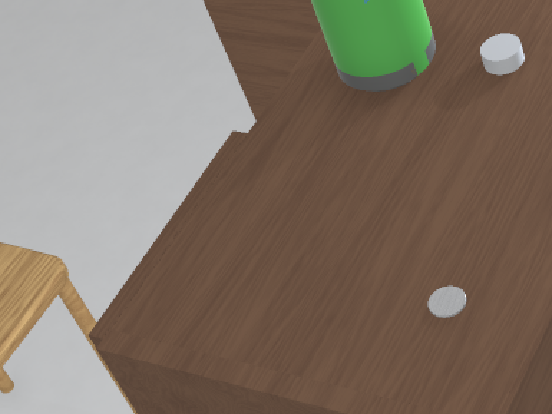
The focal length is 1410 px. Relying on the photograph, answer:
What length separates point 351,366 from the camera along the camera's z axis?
0.866m

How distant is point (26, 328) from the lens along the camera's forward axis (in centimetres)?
219.6

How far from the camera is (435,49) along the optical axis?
1045 millimetres

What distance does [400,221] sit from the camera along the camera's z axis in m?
0.940

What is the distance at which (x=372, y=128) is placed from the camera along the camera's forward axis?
101.6 cm

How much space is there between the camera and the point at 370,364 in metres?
0.862

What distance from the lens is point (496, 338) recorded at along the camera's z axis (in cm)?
84.4
